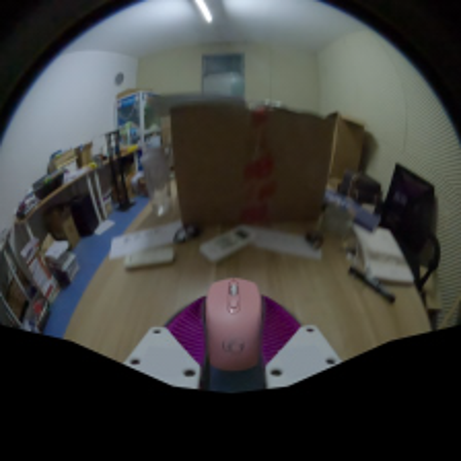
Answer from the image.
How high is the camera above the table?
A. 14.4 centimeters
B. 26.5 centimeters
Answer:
B. 26.5 centimeters
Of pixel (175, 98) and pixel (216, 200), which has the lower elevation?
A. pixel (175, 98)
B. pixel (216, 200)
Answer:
B. pixel (216, 200)
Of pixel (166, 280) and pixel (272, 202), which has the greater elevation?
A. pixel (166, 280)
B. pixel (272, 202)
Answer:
B. pixel (272, 202)
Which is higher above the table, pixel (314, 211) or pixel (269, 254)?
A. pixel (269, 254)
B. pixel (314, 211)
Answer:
B. pixel (314, 211)
